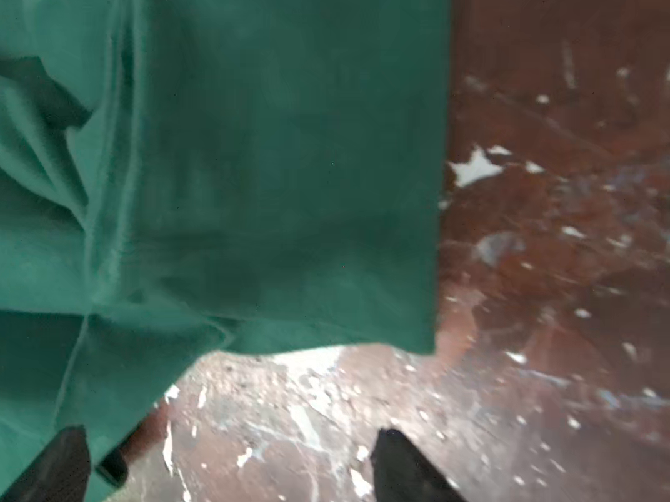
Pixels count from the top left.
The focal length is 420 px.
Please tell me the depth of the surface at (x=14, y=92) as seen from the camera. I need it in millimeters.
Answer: 131 millimeters or so.
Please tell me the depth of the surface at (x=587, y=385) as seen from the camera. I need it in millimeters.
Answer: 148 millimeters or so.
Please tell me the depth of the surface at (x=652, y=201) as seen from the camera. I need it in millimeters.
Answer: 136 millimeters or so.
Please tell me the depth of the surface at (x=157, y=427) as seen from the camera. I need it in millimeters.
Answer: 184 millimeters or so.
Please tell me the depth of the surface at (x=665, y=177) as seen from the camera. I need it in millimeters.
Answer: 134 millimeters or so.
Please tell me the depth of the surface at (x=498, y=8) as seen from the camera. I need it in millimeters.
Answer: 131 millimeters or so.
